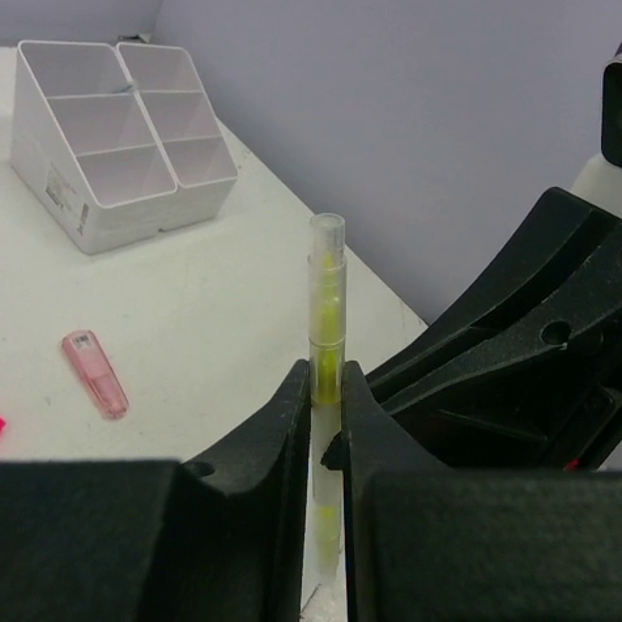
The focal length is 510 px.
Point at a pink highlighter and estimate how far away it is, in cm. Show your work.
Pixel: (84, 350)
Edge pixels: (72, 332), (122, 415)
Size in the image = √((122 - 72)² + (415 - 332)²) = 97 px
Real size ≈ 8.6 cm
Distance = focal length × real size / size in the image = 510 × 8.6 / 97 = 45.2 cm
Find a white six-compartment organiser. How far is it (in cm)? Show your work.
Pixel: (122, 152)
Edge pixels: (12, 162), (208, 101)
Size in the image = √((208 - 12)² + (162 - 101)²) = 205 px
Real size ≈ 21.8 cm
Distance = focal length × real size / size in the image = 510 × 21.8 / 205 = 54.2 cm
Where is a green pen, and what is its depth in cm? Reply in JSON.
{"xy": [327, 261], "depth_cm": 12.1}
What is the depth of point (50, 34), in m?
0.706
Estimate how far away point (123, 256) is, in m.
0.535
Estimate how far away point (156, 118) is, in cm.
56.5
